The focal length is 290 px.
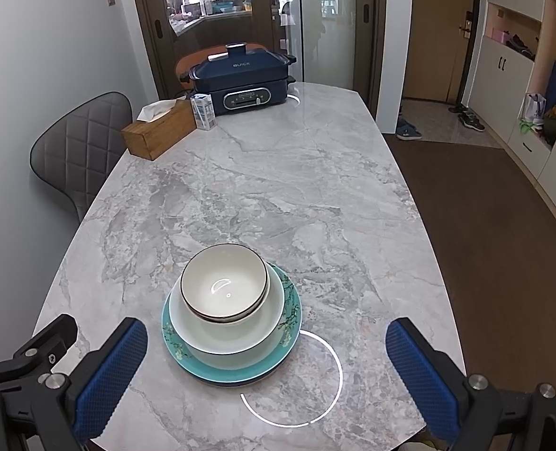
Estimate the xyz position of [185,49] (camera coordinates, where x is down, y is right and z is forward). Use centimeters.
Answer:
(-127.9, -64.8, 174.6)

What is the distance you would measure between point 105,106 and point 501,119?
131.68 inches

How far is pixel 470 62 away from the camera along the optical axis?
2463mm

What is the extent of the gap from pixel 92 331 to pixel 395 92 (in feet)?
7.55

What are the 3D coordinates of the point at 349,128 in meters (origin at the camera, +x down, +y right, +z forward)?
(-0.296, 0.219, 0.840)

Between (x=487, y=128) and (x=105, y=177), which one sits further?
(x=487, y=128)

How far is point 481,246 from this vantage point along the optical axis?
4.838ft

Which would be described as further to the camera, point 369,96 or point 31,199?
point 369,96

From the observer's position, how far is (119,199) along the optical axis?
67.0 centimetres

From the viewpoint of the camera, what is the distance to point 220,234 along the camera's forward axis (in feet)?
1.88

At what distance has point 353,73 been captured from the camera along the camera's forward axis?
193.4cm

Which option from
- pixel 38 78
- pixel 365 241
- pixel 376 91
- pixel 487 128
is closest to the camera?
pixel 365 241

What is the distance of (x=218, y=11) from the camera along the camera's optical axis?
5.137ft

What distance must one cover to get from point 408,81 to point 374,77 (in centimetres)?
134.4

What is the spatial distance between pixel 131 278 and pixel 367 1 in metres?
2.11

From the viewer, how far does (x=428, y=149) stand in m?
2.17

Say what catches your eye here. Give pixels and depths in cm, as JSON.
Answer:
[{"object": "teal plate", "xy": [287, 330], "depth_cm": 39.1}, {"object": "white bowl", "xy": [217, 337], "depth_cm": 35.1}, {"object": "carton", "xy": [203, 111], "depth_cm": 81.9}, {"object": "table", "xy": [311, 193], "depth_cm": 64.3}, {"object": "blue cooker", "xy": [241, 82], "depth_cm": 83.8}]

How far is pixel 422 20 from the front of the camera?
2216 millimetres
